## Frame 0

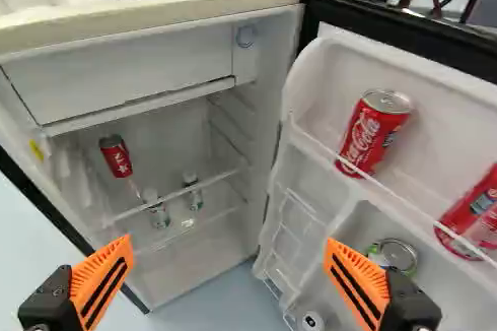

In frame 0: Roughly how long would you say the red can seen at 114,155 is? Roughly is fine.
4 in
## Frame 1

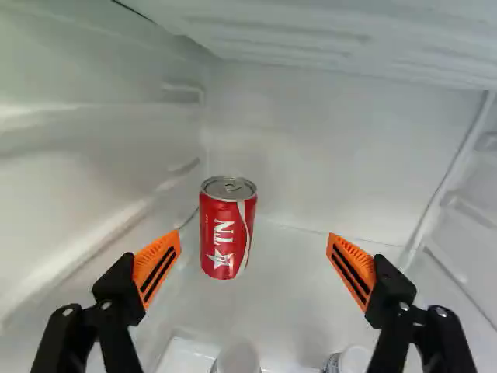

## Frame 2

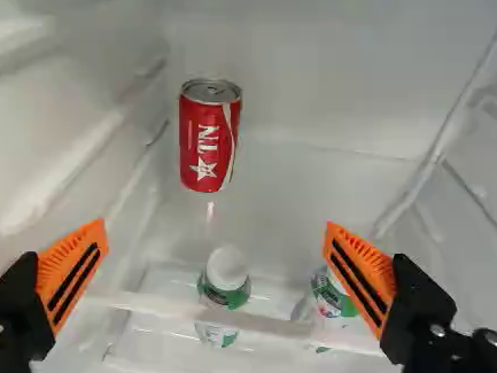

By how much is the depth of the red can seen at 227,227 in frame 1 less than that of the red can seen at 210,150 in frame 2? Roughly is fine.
3 in
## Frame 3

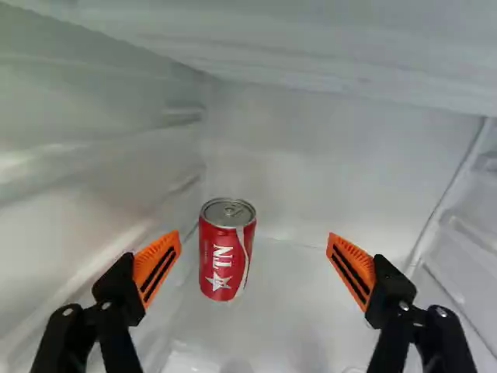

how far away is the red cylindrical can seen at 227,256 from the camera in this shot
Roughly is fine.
7 in
